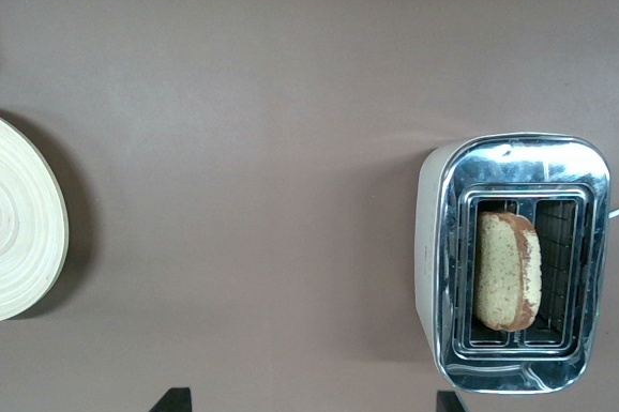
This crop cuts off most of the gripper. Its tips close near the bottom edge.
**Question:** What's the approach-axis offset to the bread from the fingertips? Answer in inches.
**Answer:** about 7.3 in

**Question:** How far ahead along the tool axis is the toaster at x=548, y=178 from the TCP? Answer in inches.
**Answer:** about 8.0 in

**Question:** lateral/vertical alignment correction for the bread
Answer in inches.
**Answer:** right by 5.9 in, up by 0.3 in

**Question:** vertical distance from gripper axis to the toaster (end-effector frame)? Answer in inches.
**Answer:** up by 3.9 in

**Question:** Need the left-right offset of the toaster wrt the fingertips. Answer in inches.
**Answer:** right by 7.4 in

